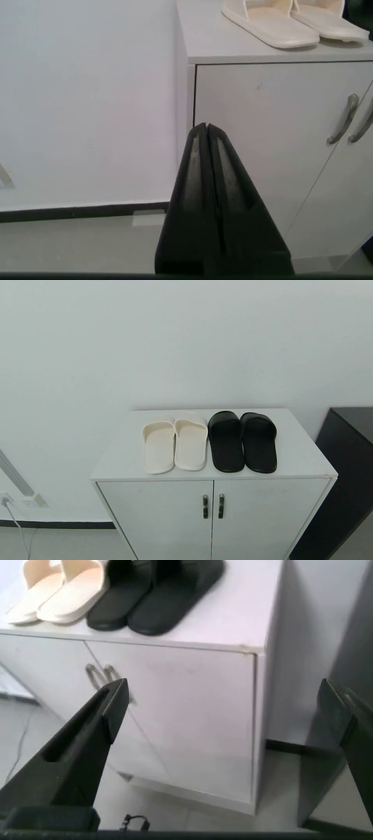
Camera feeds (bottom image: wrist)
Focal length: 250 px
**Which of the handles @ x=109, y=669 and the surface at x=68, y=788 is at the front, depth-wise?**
The surface at x=68, y=788.

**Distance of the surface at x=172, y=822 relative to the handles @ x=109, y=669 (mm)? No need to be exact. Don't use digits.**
Seven hundred nine millimetres.

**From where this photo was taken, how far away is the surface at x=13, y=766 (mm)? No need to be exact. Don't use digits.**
One thousand one hundred ninety-nine millimetres.

